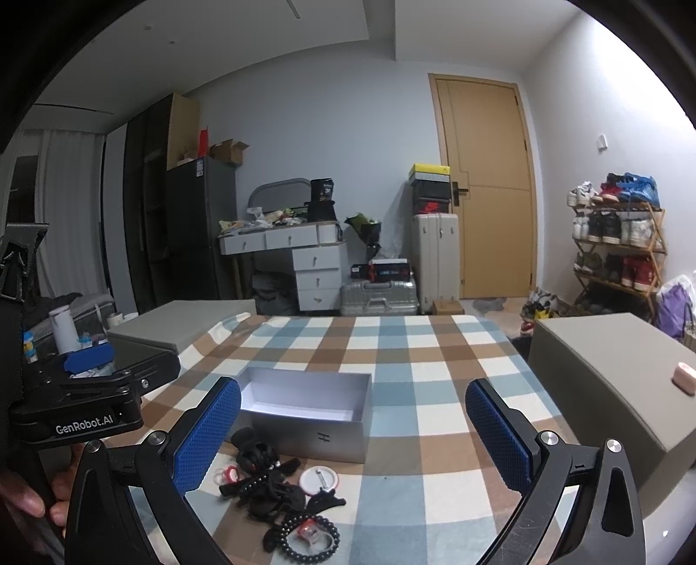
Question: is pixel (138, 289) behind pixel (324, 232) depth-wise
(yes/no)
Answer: Yes

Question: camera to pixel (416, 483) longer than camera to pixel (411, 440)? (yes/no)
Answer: No

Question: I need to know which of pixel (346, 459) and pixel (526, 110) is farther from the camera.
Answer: That would be pixel (526, 110).

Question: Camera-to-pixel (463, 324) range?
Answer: Roughly 61.8 cm.

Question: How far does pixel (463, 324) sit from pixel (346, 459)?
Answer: It's about 46.8 cm.

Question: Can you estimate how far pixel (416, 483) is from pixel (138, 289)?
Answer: I get 307.0 cm.

